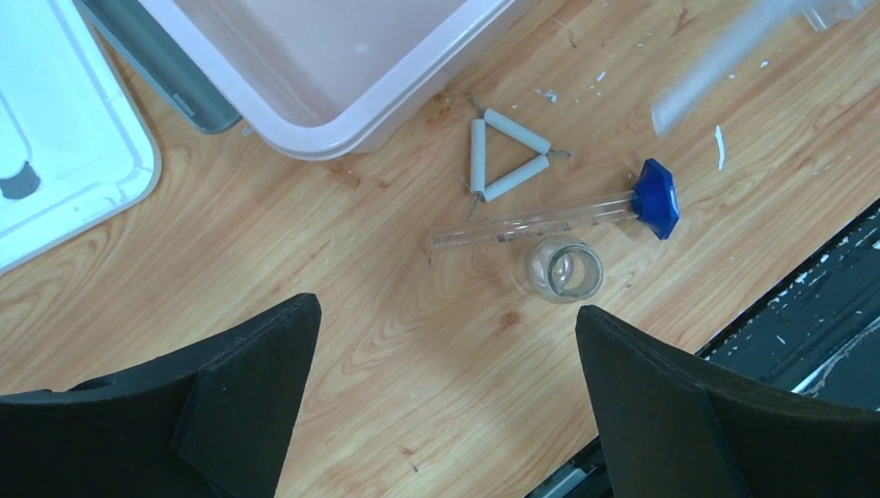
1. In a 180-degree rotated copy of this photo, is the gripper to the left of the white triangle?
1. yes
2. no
2.
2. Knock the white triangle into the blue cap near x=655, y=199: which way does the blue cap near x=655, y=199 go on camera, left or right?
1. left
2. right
2.
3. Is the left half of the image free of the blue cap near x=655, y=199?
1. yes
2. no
1.
